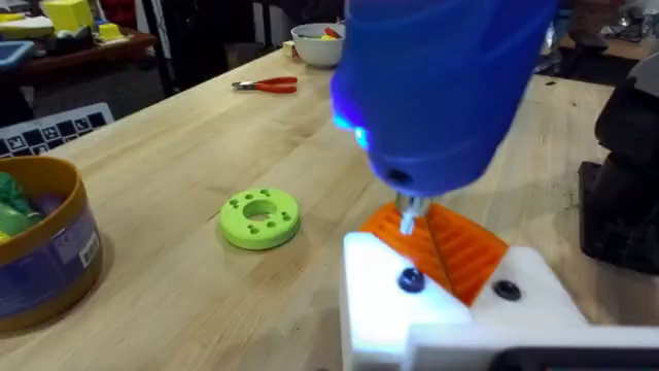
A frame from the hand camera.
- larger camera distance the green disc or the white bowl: white bowl
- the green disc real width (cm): 9.0
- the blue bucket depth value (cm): 28.8
